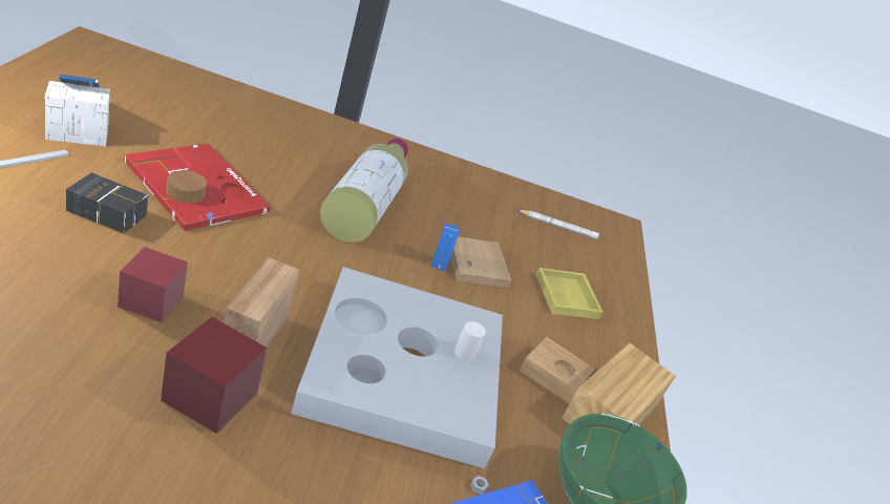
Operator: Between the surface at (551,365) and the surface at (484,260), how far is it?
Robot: 18cm
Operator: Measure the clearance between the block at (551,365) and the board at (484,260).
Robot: 10cm
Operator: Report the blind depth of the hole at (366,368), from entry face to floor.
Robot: 3cm
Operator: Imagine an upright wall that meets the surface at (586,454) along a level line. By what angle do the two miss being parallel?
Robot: 38 deg
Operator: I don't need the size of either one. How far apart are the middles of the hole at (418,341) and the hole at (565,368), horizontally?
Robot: 16cm
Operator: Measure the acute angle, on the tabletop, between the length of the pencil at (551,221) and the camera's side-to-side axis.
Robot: 7 deg
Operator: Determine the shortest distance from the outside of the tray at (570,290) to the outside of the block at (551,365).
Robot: 7cm
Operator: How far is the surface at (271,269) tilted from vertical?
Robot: 90 deg
